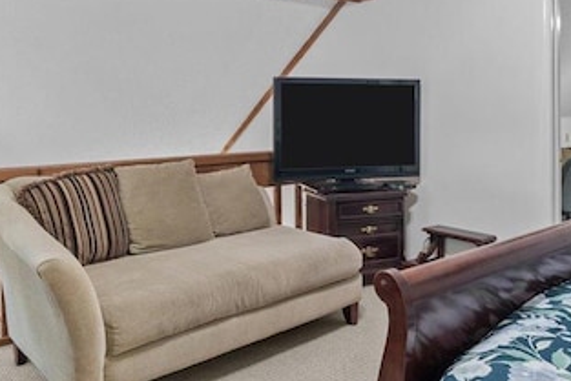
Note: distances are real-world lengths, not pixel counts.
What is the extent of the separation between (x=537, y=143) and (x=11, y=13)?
10.8 feet

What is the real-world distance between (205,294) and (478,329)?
1.29 m

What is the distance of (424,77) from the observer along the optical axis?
4.08 metres

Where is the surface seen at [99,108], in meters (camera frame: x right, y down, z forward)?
(-1.37, -0.61, 3.92)

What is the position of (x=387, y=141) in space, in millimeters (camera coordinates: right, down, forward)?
(729, -367, 3961)

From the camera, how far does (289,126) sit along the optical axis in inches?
145

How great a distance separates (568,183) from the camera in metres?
4.30

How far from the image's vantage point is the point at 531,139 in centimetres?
350

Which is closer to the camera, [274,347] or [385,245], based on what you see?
[274,347]

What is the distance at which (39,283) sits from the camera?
207cm

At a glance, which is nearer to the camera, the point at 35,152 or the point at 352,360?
the point at 352,360

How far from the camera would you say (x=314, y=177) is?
3.79m

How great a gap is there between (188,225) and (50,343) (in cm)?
99

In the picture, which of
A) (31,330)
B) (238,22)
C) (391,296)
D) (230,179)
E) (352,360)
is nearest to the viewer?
(391,296)

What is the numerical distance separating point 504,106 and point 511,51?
0.36m

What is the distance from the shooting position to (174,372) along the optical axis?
2526 millimetres

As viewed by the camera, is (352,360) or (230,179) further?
(230,179)

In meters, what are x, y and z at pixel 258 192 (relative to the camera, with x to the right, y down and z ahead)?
(-0.17, 0.00, 3.45)

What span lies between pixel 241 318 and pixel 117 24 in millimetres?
2117

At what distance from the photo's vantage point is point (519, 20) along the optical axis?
345 centimetres

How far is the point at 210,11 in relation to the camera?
3.81m

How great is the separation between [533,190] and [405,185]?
890 millimetres

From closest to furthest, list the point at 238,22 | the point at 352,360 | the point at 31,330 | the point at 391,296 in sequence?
the point at 391,296, the point at 31,330, the point at 352,360, the point at 238,22
